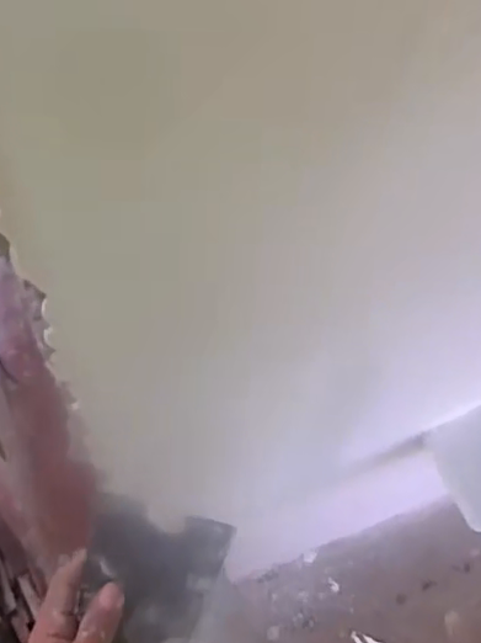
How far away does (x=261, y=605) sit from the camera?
1.861 metres

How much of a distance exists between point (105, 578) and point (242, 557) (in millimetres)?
1434

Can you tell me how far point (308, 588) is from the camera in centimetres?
191.4

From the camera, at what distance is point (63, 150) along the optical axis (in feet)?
1.621

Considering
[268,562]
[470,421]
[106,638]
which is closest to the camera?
[106,638]

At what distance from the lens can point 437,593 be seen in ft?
6.450

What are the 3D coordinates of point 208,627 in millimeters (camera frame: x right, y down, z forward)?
(-64, 619, 1457)

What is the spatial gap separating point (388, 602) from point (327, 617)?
0.566 feet

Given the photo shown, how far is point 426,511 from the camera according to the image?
2.025 meters

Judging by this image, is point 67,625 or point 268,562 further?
point 268,562

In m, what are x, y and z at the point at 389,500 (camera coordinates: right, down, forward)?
(0.404, 0.490, 2.015)

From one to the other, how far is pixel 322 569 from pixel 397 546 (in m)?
0.221

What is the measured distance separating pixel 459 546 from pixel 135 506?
1718mm

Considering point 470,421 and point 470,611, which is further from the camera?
point 470,611

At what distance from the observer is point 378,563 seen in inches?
77.89

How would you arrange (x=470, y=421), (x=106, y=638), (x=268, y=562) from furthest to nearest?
(x=268, y=562), (x=470, y=421), (x=106, y=638)

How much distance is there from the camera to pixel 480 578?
77.76 inches

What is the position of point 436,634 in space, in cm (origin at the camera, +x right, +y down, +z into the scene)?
(51.1, 82.1, 192.1)

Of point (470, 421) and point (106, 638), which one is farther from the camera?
point (470, 421)

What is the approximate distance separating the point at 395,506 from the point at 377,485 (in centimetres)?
8.0

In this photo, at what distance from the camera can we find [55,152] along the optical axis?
1.595 feet

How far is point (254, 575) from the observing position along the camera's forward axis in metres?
1.879

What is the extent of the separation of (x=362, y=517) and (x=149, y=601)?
1.596 meters
